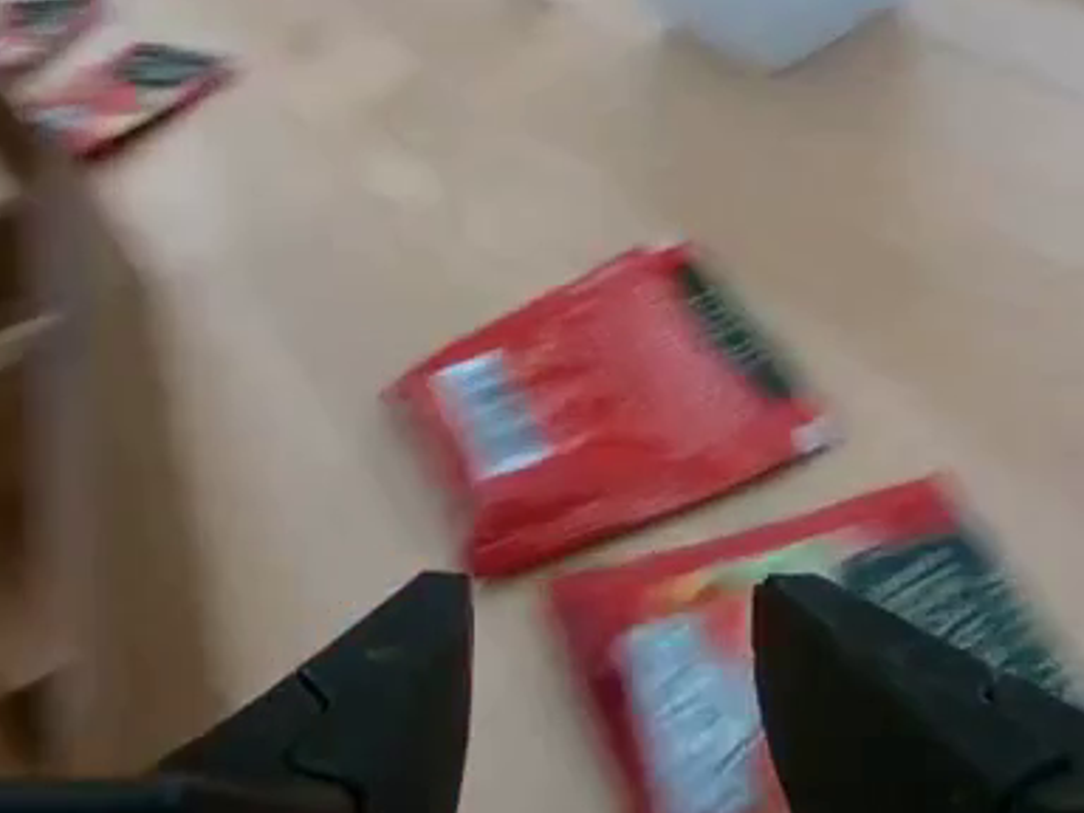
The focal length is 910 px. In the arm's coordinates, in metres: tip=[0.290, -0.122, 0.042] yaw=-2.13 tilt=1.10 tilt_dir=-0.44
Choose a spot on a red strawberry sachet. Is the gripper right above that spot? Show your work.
Red strawberry sachet: pixel (153, 80)
Spot straight below the gripper: (663, 769)
Offset right in the picture: about -0.168 m
Offset up in the picture: about 0.274 m
Picture right, in the arm's axes = (cos(yaw), sin(yaw)) = (cos(-2.13), sin(-2.13)) = (-0.531, -0.848)
Picture up, in the arm's axes = (-sin(yaw), cos(yaw)) = (0.848, -0.531)
Move = offset right * picture right + offset up * picture up = -0.168 * (-0.531, -0.848) + 0.274 * (0.848, -0.531) = (0.322, -0.003) m
New position = tip + move = (0.290, -0.122) + (0.322, -0.003) = (0.612, -0.125) m
Distance to move = sqrt(0.322^2 + (-0.003)^2) = 0.322 m
Lined up (within 0.02 m)? 0.322 >= 0.02, so no
